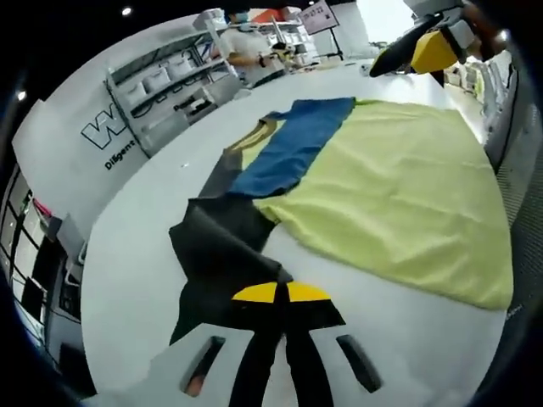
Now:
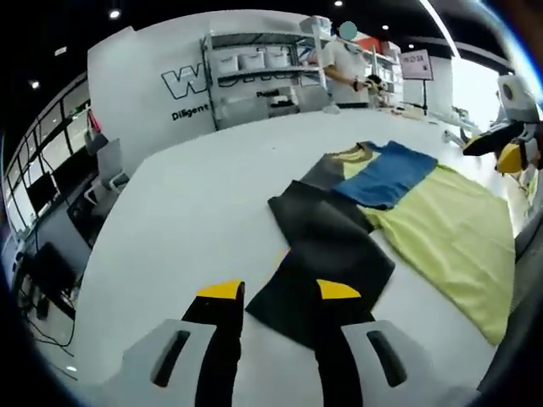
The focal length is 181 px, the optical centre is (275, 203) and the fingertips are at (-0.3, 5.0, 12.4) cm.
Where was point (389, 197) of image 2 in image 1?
[292, 172]
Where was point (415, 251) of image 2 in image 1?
[333, 236]
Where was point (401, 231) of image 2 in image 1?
[309, 215]
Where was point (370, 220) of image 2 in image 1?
[266, 215]
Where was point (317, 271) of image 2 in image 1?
[205, 313]
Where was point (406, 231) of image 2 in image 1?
[317, 212]
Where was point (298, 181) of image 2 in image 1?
[194, 198]
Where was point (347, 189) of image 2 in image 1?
[242, 184]
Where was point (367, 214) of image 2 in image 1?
[261, 208]
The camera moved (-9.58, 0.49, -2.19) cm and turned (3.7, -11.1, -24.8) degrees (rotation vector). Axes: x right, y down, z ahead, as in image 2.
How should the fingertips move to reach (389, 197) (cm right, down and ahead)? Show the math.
Match in image 1: (292, 172)
Lens distortion: too large to triangulate
Depth by eye ≈ 22.4 cm
Right of the camera ≈ 16.4 cm
Down from the camera ≈ -0.8 cm
Offset = (right, down, depth) - fingertips = (16.4, -0.8, 22.4) - (-0.3, 5.0, 12.4) = (16.7, -5.8, 10.0) cm
Between the fingers? no
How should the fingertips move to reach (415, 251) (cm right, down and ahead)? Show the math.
Match in image 1: (333, 236)
Lens distortion: too large to triangulate
Depth by eye ≈ 14.6 cm
Right of the camera ≈ 15.0 cm
Down from the camera ≈ 5.2 cm
Offset = (right, down, depth) - fingertips = (15.0, 5.2, 14.6) - (-0.3, 5.0, 12.4) = (15.3, 0.2, 2.2) cm
Between the fingers? no
